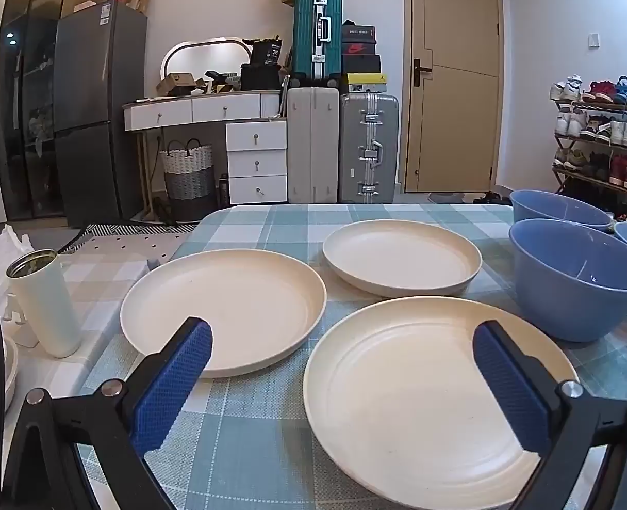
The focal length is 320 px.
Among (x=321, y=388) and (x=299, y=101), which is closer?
(x=321, y=388)

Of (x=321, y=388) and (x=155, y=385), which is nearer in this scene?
(x=155, y=385)

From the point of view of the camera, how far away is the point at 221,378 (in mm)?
270

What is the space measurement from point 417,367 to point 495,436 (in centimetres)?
9.9

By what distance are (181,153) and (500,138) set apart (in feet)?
10.687

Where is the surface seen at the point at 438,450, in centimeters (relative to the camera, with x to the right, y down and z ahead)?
(8.6, 14.5, 18.5)

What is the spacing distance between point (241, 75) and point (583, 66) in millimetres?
2819

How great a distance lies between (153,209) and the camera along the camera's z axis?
2.434 metres

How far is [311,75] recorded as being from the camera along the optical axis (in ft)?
6.635

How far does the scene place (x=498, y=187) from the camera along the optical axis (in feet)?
10.301

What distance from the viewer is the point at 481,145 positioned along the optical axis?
295.9 cm

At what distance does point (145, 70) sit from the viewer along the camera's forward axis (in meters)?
2.172

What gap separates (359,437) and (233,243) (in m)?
0.418

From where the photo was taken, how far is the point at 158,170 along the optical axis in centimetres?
243.7

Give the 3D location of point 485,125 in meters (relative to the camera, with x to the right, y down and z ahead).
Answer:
(1.870, -1.400, 2.862)

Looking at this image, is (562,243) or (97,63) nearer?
(562,243)

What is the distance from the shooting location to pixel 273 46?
1951 millimetres
